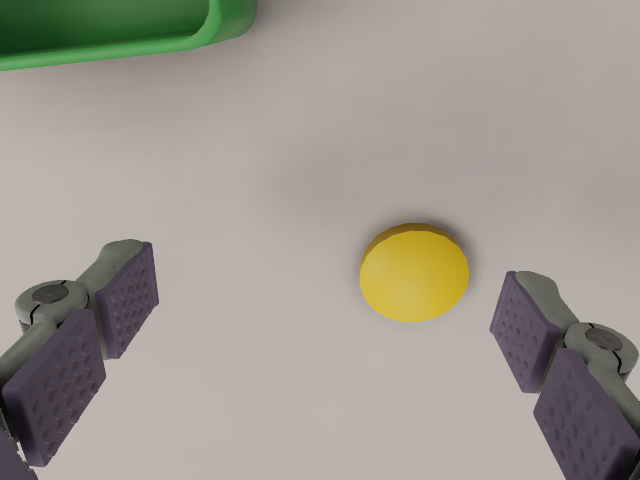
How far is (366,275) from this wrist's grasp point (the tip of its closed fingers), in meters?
0.04

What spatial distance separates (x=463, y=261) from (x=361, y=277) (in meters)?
0.04

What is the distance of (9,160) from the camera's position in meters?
0.17

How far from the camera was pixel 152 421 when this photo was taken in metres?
0.24

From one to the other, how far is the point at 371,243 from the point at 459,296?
42mm

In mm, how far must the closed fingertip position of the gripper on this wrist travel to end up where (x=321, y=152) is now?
54

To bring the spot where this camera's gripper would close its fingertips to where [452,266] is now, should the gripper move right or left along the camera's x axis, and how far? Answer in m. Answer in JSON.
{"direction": "right", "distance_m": 0.049}

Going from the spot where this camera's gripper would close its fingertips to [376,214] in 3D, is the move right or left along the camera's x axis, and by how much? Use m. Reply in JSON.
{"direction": "right", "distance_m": 0.020}

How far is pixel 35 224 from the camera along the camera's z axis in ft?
0.61

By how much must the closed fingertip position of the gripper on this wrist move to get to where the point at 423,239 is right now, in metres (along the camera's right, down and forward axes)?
(0.038, -0.014, 0.031)

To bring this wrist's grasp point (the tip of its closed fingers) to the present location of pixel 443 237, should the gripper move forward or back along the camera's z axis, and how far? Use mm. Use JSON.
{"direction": "forward", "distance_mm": 32}

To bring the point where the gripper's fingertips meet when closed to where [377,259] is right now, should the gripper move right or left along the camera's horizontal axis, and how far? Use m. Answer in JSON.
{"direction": "right", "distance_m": 0.021}

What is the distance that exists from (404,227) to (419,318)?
40 millimetres

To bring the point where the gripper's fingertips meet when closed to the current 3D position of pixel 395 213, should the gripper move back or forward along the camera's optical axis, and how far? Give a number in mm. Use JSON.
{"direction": "forward", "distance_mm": 36}

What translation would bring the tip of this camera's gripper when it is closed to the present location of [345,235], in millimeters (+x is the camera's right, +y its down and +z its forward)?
(8, -16, 42)

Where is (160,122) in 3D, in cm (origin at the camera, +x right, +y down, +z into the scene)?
(-5.9, -4.3, 16.4)

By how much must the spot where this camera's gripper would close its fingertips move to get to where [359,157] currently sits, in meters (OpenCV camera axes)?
(0.013, -0.045, 0.027)

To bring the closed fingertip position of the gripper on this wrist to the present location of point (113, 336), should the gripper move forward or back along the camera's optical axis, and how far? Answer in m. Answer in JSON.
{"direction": "back", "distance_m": 0.023}

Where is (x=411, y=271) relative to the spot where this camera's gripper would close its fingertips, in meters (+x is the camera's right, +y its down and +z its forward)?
(0.034, -0.002, 0.034)

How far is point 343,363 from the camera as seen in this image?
21.3 cm
